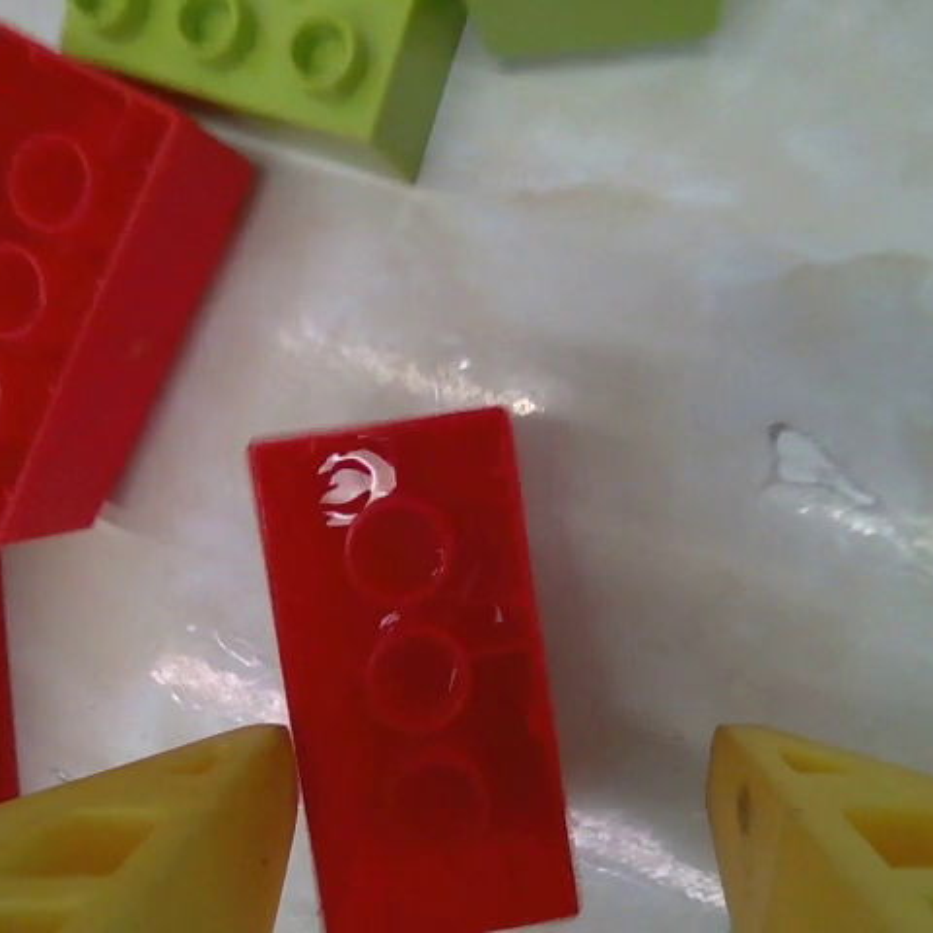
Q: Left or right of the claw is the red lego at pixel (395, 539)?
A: Left, as far as I can tell.
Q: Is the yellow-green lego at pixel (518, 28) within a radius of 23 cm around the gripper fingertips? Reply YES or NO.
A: YES
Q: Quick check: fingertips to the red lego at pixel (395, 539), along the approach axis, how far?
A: Around 0.7 cm forward.
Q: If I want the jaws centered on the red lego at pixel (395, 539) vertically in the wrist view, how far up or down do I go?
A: Looks like 2.8 cm up.
